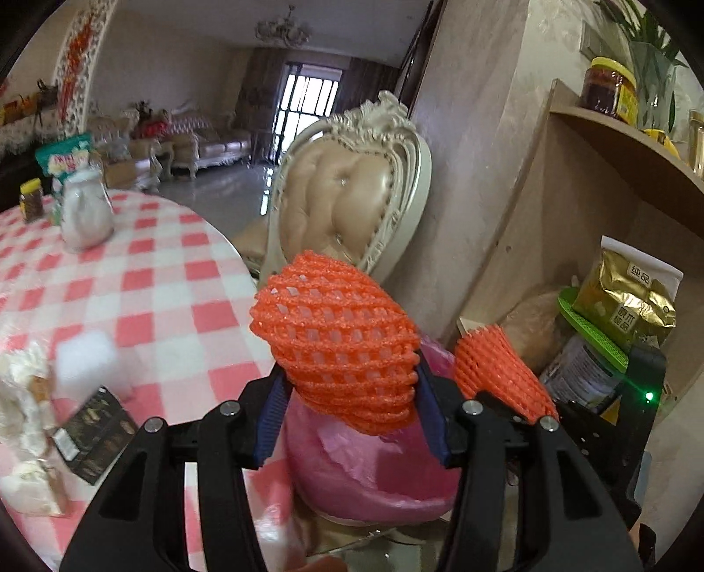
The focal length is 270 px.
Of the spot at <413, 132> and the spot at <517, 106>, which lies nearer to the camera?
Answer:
the spot at <517, 106>
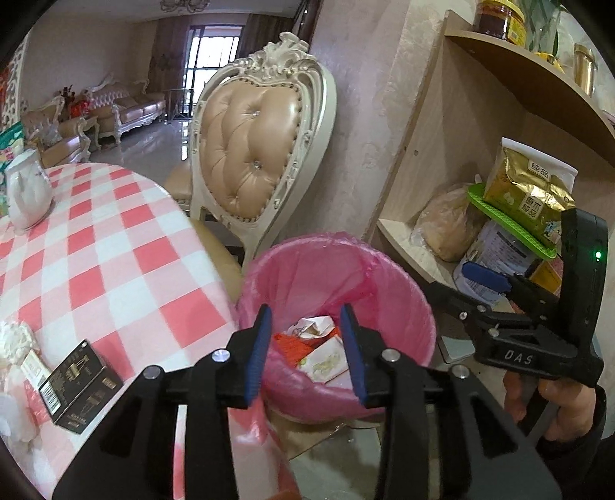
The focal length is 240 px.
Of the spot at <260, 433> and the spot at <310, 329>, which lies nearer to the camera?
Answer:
the spot at <260, 433>
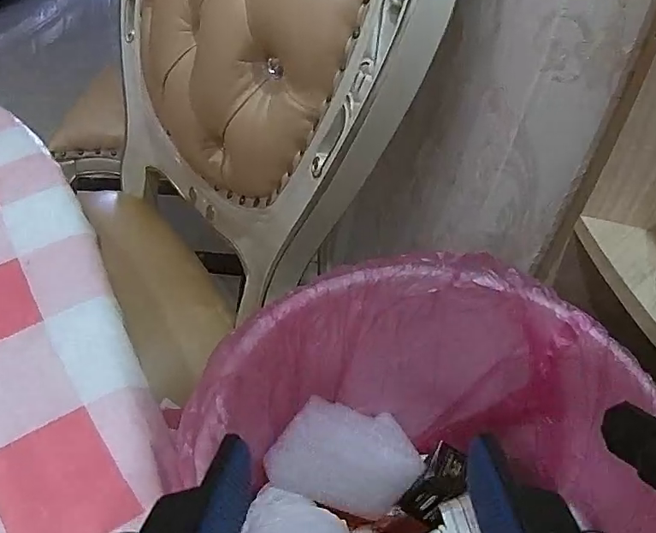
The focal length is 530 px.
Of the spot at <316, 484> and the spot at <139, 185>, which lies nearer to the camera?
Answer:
the spot at <316, 484>
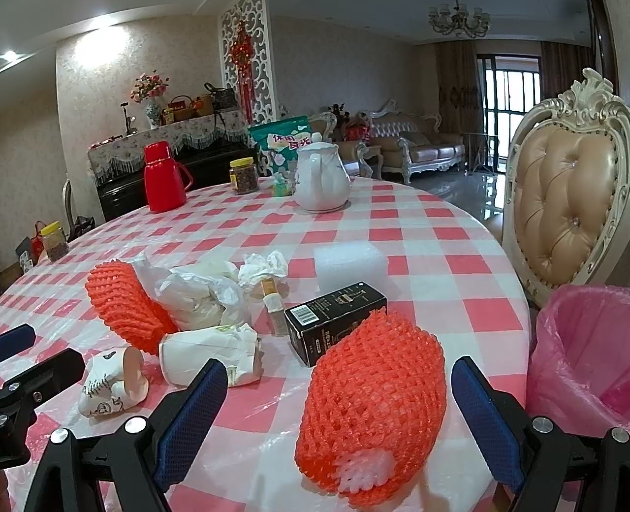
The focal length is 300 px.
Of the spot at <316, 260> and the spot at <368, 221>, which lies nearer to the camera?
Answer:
the spot at <316, 260>
